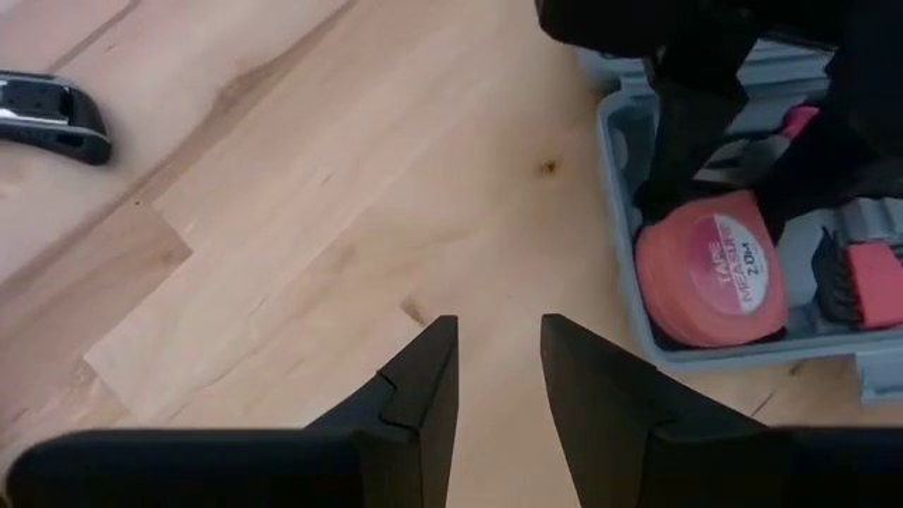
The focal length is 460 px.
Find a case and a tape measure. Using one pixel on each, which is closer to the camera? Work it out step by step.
Case: at (620, 184), depth ~ 20.9 cm
Tape measure: at (711, 275), depth ~ 18.3 cm
Comparison: 18.3 < 20.9
Closer to the camera: tape measure
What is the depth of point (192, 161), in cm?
22.7
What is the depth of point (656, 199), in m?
0.199
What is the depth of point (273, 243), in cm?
21.8
